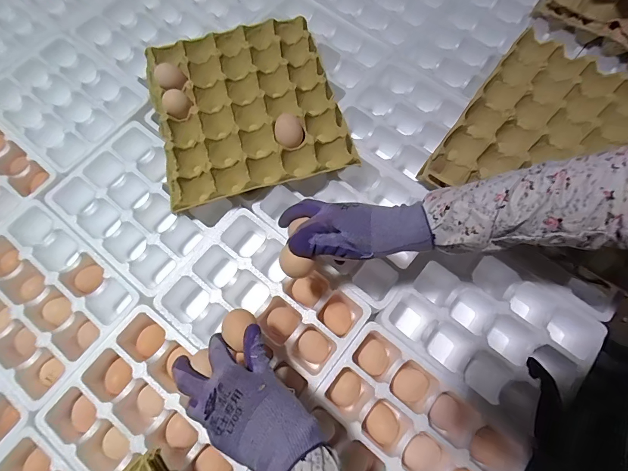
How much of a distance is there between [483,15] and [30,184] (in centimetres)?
84.8

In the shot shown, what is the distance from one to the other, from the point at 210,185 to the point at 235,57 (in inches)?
8.97

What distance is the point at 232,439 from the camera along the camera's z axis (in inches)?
11.65

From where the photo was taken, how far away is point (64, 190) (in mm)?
525

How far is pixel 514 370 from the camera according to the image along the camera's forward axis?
43.4 centimetres

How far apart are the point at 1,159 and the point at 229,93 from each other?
14.88 inches

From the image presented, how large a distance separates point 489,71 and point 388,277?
1.357 ft

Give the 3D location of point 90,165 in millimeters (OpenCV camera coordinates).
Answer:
(-351, -109, 539)

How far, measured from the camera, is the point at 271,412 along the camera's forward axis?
294mm

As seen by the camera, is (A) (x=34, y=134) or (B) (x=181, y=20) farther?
(B) (x=181, y=20)

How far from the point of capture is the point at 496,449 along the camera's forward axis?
413 mm

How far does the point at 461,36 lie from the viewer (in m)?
0.632

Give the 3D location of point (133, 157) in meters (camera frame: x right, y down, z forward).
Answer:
(-0.290, -0.126, 0.550)

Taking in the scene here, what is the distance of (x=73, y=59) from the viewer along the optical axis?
60.1cm

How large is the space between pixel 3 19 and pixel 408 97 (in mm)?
763

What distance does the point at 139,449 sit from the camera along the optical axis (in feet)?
1.349

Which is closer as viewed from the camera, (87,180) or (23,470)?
(23,470)

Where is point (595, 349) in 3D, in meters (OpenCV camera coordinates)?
(0.364, 0.148, 0.442)

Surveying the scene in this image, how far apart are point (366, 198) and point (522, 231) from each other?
0.231 m

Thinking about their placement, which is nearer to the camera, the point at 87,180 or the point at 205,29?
the point at 87,180

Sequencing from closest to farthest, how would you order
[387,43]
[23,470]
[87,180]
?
[23,470]
[87,180]
[387,43]

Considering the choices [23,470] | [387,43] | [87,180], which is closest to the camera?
[23,470]

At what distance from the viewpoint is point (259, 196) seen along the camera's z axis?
1.672ft
